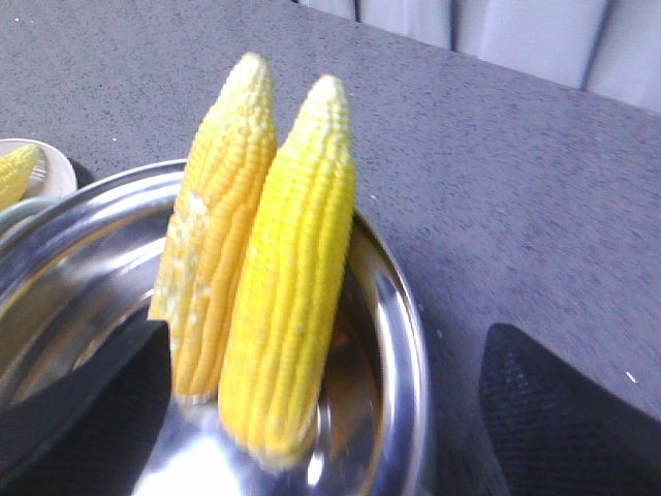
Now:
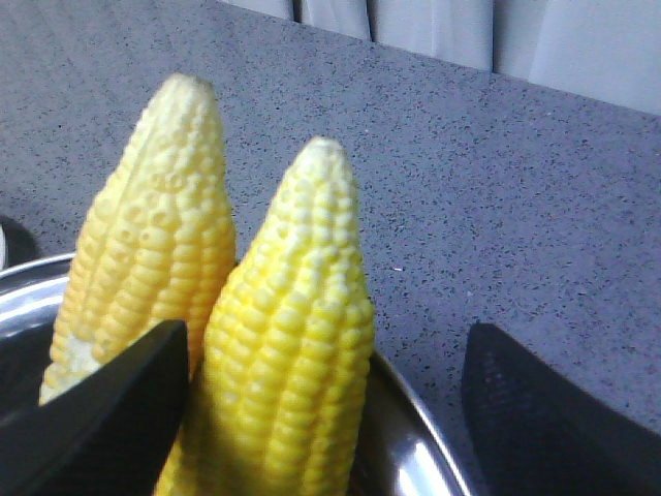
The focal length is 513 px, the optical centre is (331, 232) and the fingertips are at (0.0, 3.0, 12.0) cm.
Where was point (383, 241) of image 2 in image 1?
[363, 177]
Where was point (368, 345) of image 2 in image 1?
[352, 187]
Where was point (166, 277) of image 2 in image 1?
[243, 161]
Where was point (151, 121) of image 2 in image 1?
[236, 77]
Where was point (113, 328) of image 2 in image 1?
[215, 187]
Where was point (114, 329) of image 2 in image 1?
[215, 188]
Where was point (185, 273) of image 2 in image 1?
[252, 160]
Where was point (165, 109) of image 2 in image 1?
[244, 71]
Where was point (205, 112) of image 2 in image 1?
[264, 73]
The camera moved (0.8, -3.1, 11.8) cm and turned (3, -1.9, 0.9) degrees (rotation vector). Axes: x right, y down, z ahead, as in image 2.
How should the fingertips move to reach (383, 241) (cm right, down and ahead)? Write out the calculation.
Same point in image 1: (363, 177)
Lens distortion: small
With the camera's turn undone = (363, 177) rotated by (-3, 1.9, -0.9) degrees = (379, 203)
Parallax in y = 203 - 241 = -38 px
Pixels from centre = 203 - 232 = -29 px
Depth = (focal length * move down - pixels from centre * move ahead) / parallax = (513 * (-3.1) - (-29) * 11.8) / (-38) = (-1590.3 - (-342.2)) / (-38) = -1248.1 / (-38) = 32.8 cm
Right of the camera = (x - centre x) * depth / focal length = (383 - 331) * 32.8 / 513 = 3.3 cm
Down from the camera = (y - centre y) * depth / focal length = (241 - 232) * 32.8 / 513 = 0.6 cm
From the fingertips = (right, down, depth) - fingertips = (3.3, 0.6, 32.8) - (0.0, 3.0, 12.0) = (3.3, -2.4, 20.8) cm
Between the fingers? no
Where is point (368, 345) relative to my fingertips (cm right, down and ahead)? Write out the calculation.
Same point in image 1: (352, 187)
Lens distortion: small
With the camera's turn undone = (352, 187) rotated by (-3, 1.9, -0.9) degrees = (368, 213)
Parallax in y = 213 - 345 = -132 px
Pixels from centre = 213 - 232 = -19 px
Depth = (focal length * move down - pixels from centre * move ahead) / parallax = (513 * (-3.1) - (-19) * 11.8) / (-132) = (-1590.3 - (-224.2)) / (-132) = -1366.1 / (-132) = 10.3 cm
Right of the camera = (x - centre x) * depth / focal length = (368 - 331) * 10.3 / 513 = 0.7 cm
Down from the camera = (y - centre y) * depth / focal length = (345 - 232) * 10.3 / 513 = 2.3 cm
From the fingertips = (right, down, depth) - fingertips = (0.7, 2.3, 10.3) - (0.0, 3.0, 12.0) = (0.7, -0.7, -1.7) cm
Between the fingers? maybe
